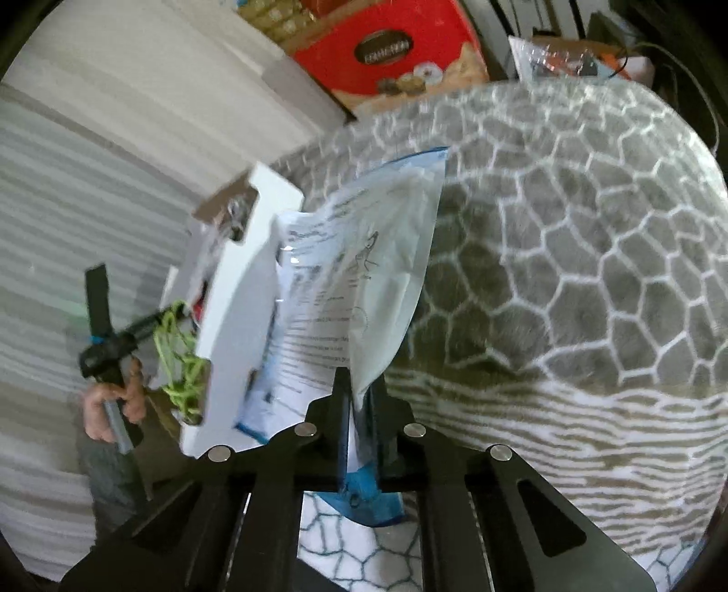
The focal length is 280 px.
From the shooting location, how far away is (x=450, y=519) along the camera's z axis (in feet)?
0.14

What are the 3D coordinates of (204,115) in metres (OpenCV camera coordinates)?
(-0.272, -0.332, 0.359)

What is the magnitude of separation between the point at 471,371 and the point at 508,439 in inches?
1.63

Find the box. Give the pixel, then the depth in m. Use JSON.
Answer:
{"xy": [241, 318], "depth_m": 0.207}

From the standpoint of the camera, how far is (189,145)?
35.6 centimetres

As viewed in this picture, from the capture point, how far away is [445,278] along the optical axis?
0.16 meters

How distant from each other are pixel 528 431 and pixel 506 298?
0.07m

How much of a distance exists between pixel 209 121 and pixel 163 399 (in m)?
0.46

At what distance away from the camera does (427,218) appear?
127 millimetres

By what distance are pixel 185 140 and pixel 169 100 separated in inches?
3.43

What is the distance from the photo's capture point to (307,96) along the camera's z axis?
0.53 meters

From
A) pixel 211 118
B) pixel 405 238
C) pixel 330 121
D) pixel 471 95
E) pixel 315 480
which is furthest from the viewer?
pixel 330 121

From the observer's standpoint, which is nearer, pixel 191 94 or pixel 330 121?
pixel 191 94

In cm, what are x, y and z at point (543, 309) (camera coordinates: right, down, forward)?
(9.4, 0.4, 12.0)

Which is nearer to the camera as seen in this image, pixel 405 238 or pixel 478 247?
pixel 405 238

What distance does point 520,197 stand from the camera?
5.54 inches

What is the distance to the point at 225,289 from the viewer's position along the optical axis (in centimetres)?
19.4

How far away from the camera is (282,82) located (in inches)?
18.99
